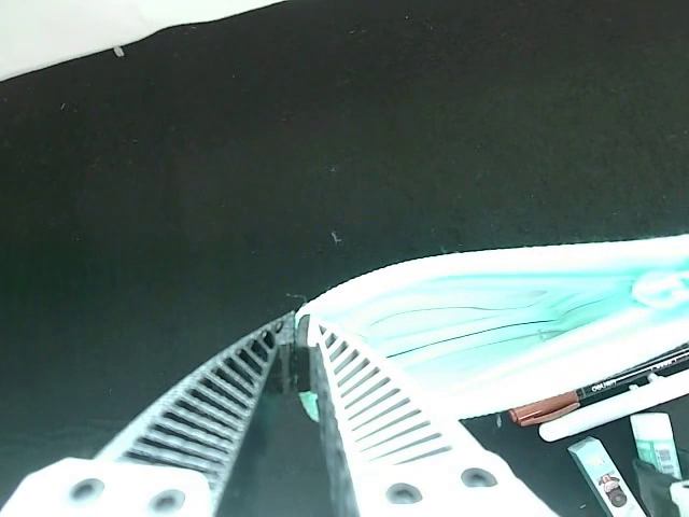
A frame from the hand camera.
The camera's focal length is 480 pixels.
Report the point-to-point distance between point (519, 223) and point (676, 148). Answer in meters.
Around 0.103 meters
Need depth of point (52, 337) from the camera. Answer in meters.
Around 0.315 meters
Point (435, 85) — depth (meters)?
Around 0.307 meters
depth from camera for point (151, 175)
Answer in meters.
Around 0.318 meters
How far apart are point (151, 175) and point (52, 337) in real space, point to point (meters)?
Around 0.123 meters
